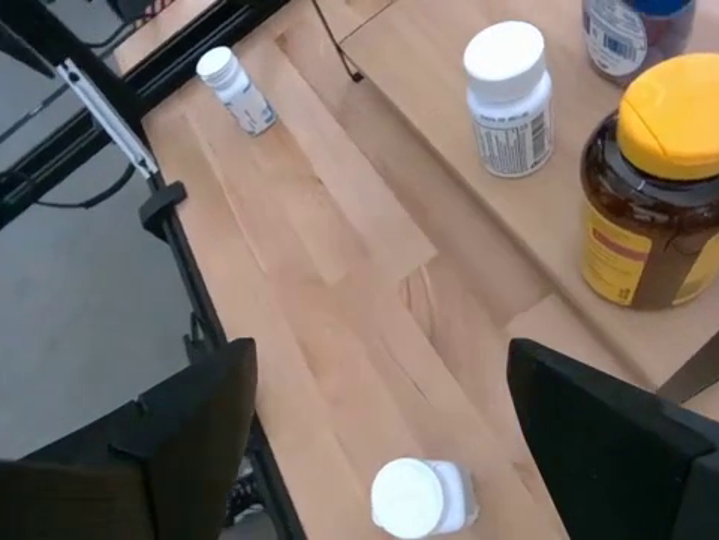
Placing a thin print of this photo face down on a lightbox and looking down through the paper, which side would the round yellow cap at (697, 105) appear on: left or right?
Left
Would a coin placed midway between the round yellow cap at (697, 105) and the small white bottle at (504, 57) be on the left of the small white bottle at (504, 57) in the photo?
No
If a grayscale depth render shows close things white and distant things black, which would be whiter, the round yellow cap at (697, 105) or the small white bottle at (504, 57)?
The round yellow cap
